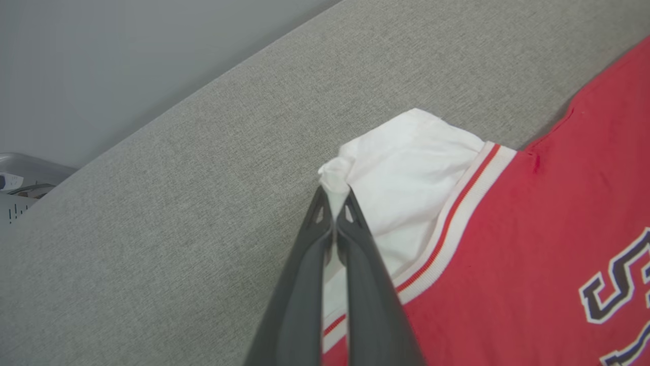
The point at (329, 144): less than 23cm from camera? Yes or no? yes
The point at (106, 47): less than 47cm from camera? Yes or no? yes
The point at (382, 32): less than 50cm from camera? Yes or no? yes
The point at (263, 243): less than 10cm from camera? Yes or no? no
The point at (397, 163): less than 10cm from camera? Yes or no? no
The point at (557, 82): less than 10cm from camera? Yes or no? no
